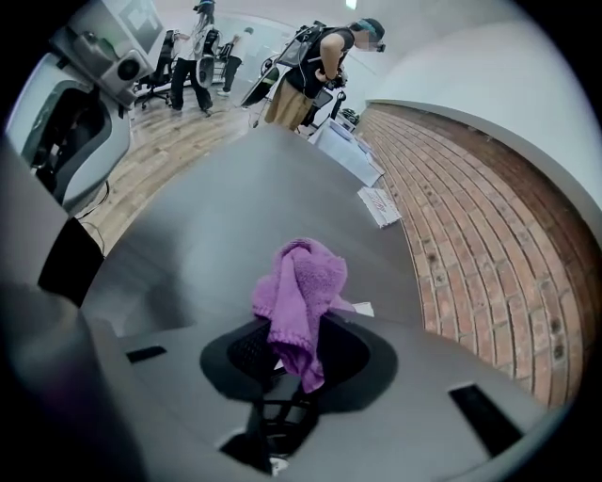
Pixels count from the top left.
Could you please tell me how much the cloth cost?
Sorry, the photo can't show that.
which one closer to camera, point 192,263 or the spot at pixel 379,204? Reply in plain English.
Point 192,263, it seems.
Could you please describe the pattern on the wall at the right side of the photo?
It has a pattern of reddish-brown bricks separated by visible joints.
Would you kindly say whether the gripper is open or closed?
The gripper seems to be closed on the cloth, though the fabric hides part of its tips.
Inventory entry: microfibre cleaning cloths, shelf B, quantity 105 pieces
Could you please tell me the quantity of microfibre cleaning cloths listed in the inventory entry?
The entry lists 105 pieces.
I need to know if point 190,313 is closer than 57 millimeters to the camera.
No
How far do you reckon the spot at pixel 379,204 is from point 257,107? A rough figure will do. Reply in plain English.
3527 millimeters or so.
